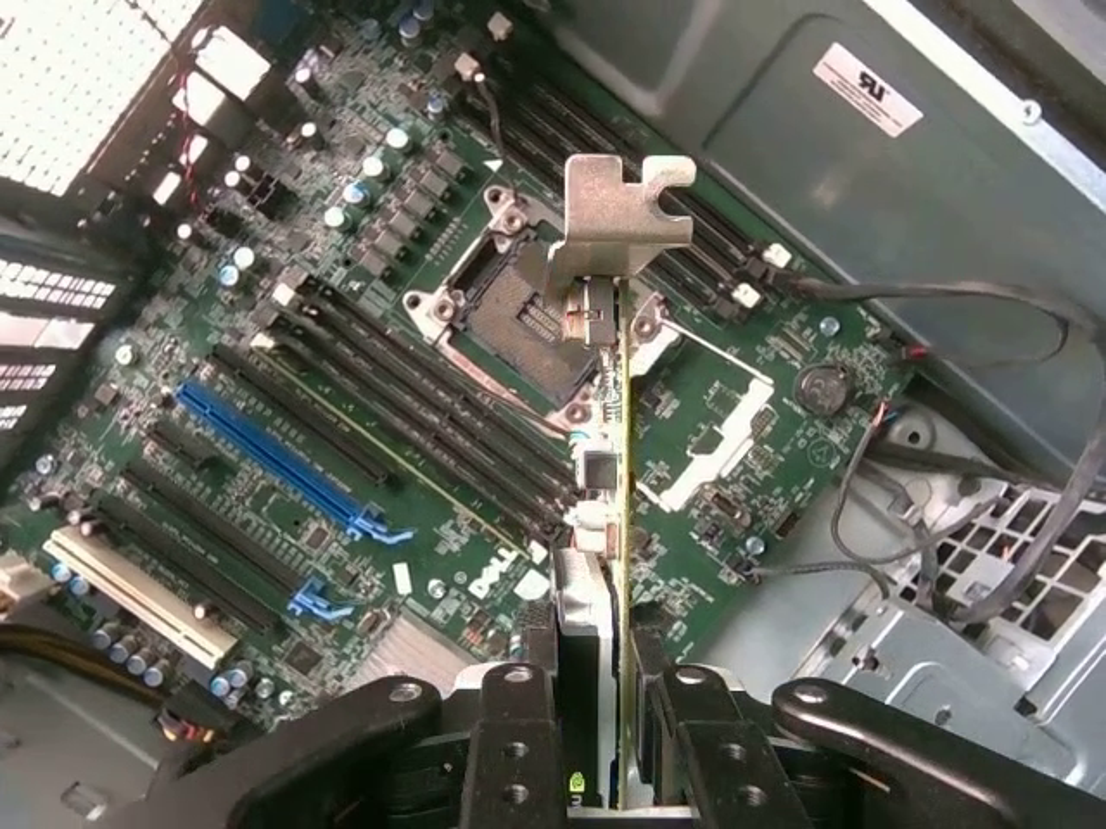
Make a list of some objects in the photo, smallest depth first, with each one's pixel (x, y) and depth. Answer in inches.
1. black cable: [1079, 486], 8.5 in
2. black cable: [78, 658], 11.1 in
3. green computer motherboard: [389, 332], 11.2 in
4. black cable: [930, 560], 11.8 in
5. black cable: [899, 456], 12.3 in

